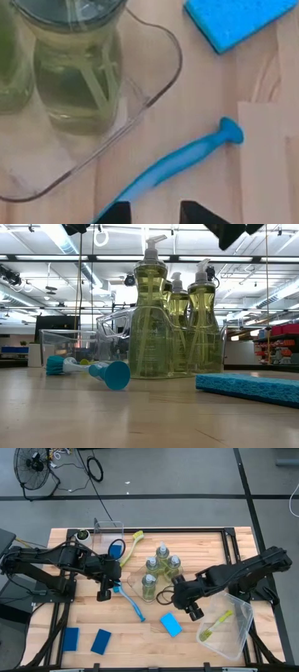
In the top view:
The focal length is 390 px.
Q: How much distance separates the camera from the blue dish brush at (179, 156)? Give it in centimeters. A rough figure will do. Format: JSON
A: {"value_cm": 35}
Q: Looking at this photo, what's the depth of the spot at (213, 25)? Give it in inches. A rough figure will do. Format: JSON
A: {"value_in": 16}
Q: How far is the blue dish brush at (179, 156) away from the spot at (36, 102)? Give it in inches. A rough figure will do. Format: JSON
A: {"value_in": 6}
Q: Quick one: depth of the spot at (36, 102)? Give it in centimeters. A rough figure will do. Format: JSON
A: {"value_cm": 37}
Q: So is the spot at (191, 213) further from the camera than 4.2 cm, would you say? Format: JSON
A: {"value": true}
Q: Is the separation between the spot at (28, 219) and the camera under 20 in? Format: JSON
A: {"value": true}
